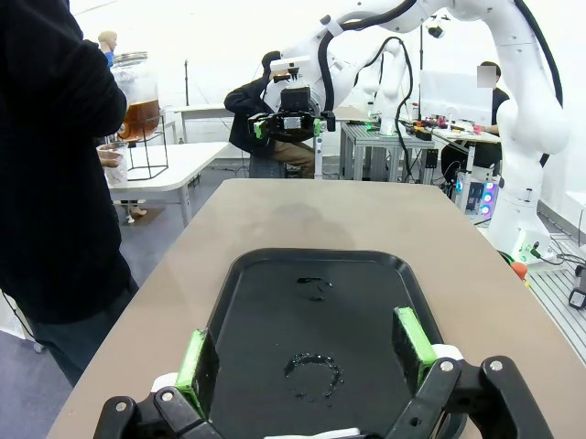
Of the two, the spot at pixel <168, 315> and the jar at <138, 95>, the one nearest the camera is the spot at pixel <168, 315>.
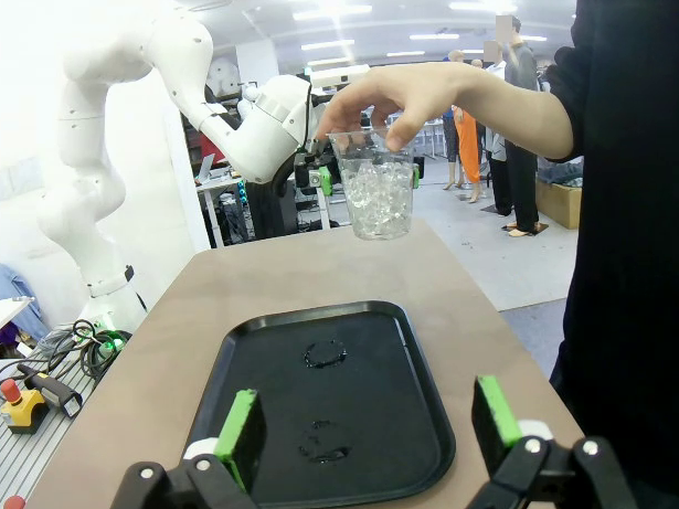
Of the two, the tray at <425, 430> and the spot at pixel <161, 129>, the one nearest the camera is the tray at <425, 430>.
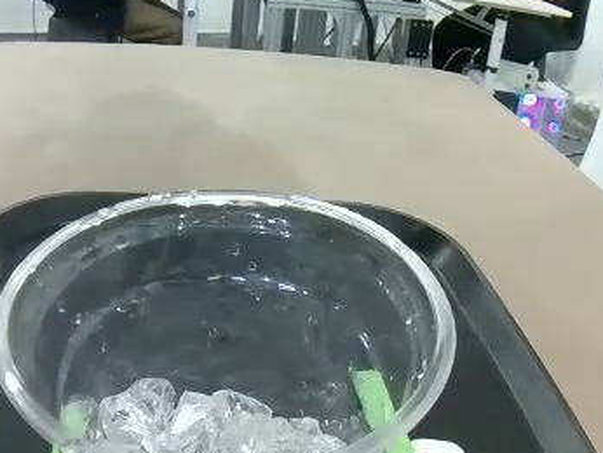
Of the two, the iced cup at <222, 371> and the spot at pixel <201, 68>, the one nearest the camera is the iced cup at <222, 371>.
